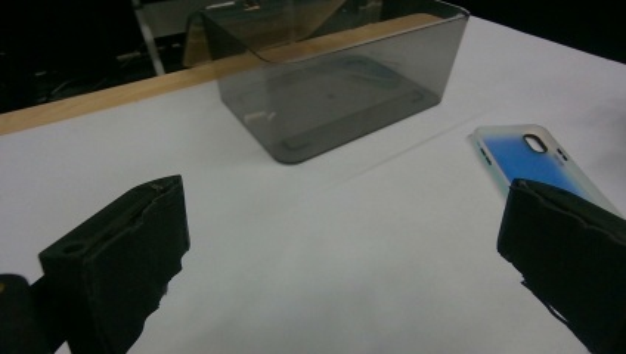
Point column 383, row 118 lies at roughly 33.0 cm from the camera.
The range from the camera to point column 365, row 109 is 30.6 cm.
Depth-wise, of point column 152, row 145 and point column 529, row 317, the nearer is point column 529, row 317.
